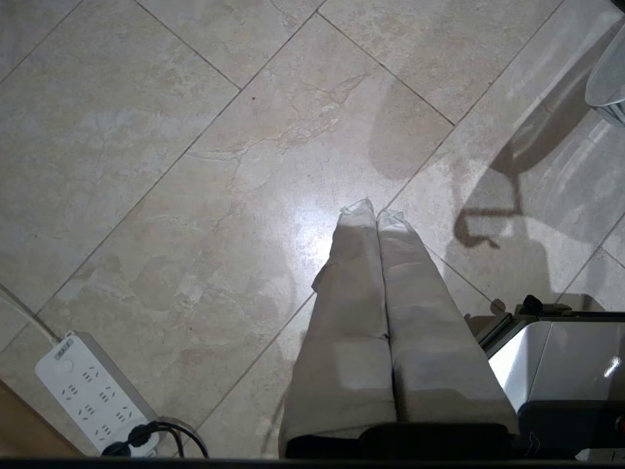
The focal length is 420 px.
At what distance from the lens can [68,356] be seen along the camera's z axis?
723 millimetres

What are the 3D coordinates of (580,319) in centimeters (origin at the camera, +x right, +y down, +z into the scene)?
(31.2, 9.9, 47.0)

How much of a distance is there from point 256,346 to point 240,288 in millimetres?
104

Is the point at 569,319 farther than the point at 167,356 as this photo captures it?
No

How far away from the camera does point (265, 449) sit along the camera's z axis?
715 mm

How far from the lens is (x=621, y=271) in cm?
71.6

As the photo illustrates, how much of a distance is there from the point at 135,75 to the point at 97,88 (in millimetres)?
72

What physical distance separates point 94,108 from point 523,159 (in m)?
0.78

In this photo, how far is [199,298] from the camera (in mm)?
742

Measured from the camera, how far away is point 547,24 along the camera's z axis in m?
0.76

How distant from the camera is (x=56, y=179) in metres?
0.77

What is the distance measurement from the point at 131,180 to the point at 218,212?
0.540 feet

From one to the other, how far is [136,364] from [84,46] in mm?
579

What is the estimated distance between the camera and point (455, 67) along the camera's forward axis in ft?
2.50

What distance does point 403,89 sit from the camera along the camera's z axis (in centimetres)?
76.3

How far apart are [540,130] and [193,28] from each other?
0.66 m

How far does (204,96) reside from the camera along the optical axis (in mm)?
775

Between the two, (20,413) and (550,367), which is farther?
(20,413)

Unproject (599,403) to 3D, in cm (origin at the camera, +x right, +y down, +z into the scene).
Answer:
(33.1, 19.5, 46.0)

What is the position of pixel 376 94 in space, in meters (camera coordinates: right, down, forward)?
(0.118, -0.254, 0.764)

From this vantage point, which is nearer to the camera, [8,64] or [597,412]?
[597,412]
